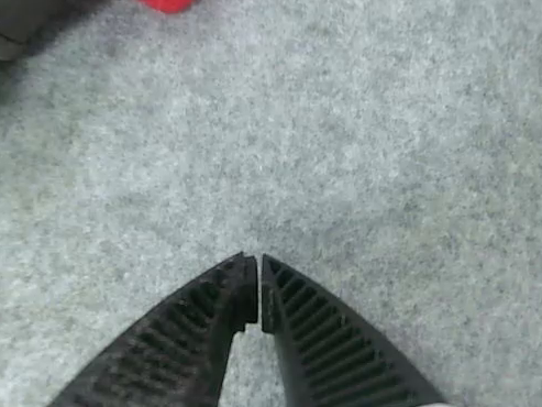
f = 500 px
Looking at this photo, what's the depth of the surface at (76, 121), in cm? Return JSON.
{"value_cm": 13.8}

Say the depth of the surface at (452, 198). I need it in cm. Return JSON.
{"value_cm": 13.7}

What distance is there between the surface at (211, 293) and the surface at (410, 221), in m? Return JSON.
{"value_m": 0.059}

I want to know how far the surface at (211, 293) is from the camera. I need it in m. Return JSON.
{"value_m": 0.113}

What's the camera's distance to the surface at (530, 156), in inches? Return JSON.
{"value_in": 5.5}

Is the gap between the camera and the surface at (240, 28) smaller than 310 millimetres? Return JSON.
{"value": true}

